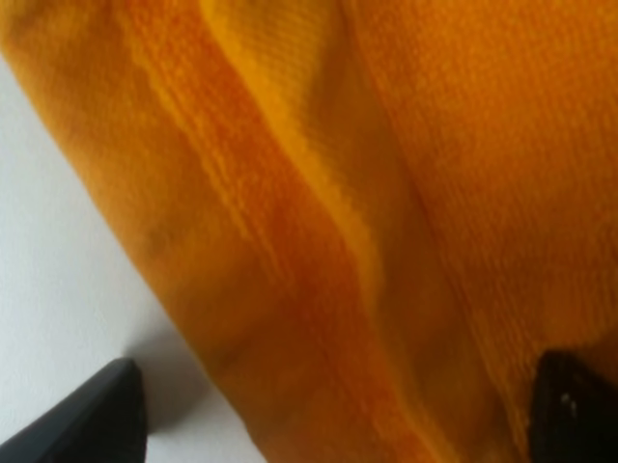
If I'm looking through this camera, how far away is pixel (196, 325)? Reply in plain English. It's 0.103 meters away.
From where this photo was taken, how far away is pixel (337, 135)? Reply in plain English. 0.090 meters, roughly.
Is pixel (229, 288) nearer to the camera than pixel (182, 378), or the other way round? Reply in plain English. Pixel (229, 288), by the look of it.
